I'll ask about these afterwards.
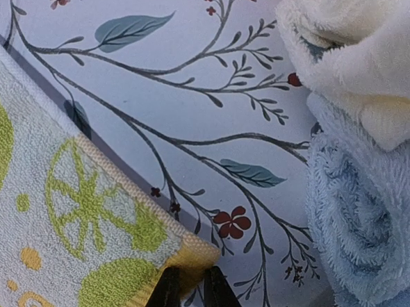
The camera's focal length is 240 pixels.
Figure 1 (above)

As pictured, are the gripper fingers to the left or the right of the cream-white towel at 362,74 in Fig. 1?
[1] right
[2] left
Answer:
2
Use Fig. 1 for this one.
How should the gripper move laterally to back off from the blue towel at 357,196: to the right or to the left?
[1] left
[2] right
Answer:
1
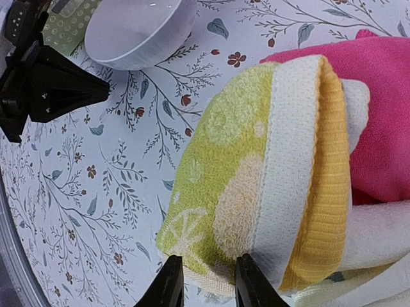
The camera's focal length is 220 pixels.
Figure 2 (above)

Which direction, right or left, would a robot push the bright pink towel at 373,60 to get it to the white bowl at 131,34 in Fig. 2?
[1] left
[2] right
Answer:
1
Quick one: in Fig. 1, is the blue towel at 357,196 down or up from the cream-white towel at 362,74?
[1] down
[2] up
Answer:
1
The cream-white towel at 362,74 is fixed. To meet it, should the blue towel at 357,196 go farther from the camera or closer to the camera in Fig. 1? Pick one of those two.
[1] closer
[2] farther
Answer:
1
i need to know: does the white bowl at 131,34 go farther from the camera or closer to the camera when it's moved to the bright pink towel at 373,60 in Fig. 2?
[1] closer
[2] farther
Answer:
1
